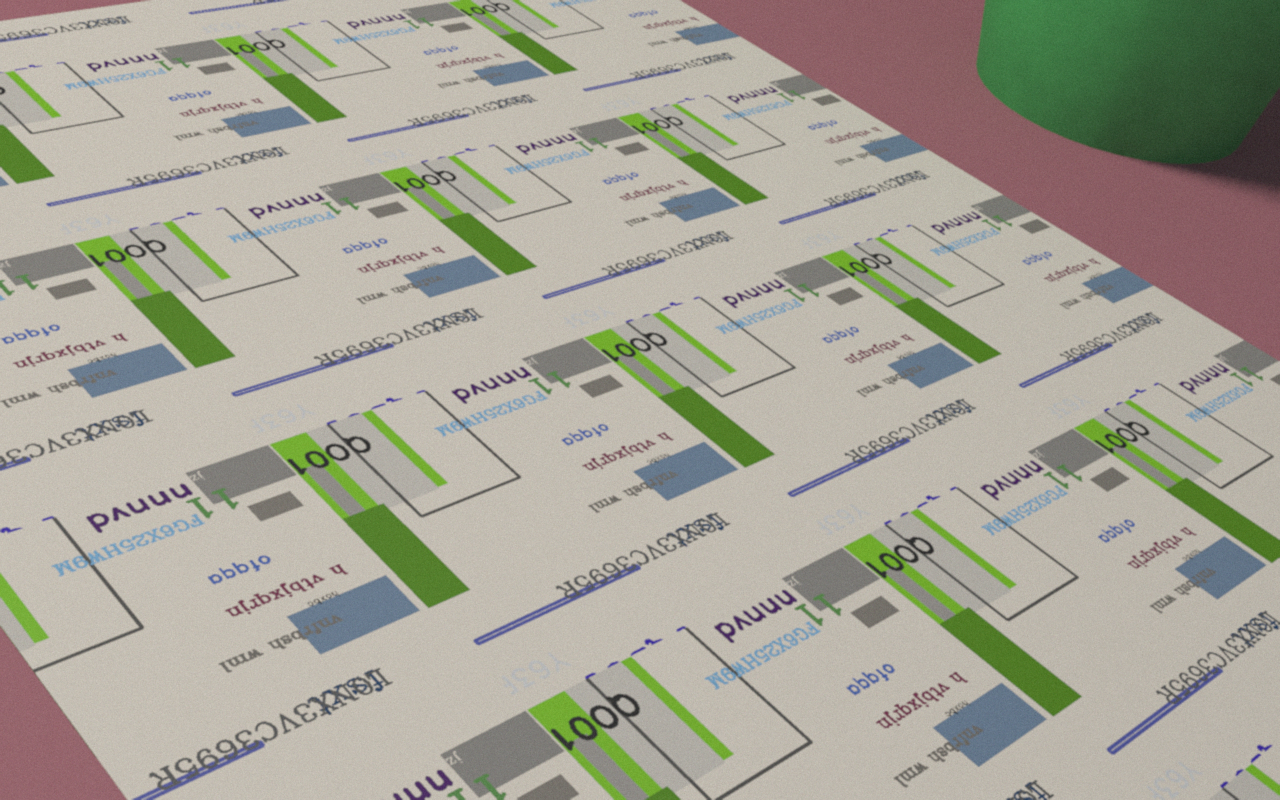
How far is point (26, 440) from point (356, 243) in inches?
2.75

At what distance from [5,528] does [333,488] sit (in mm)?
40

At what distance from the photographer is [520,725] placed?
18.5cm

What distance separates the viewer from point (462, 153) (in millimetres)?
293

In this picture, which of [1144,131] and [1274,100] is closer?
[1144,131]

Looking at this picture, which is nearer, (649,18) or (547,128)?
(547,128)

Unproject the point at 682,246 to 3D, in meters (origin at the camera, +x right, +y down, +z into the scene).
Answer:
(0.007, -0.027, 0.280)

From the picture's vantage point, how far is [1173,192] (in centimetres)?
33.7

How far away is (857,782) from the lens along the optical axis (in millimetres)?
187

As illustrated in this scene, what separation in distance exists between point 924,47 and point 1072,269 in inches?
3.82

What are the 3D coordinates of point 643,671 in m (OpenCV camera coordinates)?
(0.000, 0.033, 0.196)

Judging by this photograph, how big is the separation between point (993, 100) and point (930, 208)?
62mm

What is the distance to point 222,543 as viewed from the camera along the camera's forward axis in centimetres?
20.0

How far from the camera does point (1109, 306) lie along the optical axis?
0.956 feet

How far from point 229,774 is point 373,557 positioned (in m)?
0.038

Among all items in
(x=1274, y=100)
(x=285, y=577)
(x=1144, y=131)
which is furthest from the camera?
(x=1274, y=100)

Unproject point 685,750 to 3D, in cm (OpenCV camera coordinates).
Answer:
(0.5, 4.1, 18.7)

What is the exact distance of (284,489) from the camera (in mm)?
210

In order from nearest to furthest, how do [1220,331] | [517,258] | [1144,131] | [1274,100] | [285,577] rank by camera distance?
[285,577] → [517,258] → [1220,331] → [1144,131] → [1274,100]

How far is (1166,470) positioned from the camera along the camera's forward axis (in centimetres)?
25.2

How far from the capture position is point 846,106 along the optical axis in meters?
0.341

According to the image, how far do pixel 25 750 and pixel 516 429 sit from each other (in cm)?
8.3

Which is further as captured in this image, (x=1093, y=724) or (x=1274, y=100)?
(x=1274, y=100)
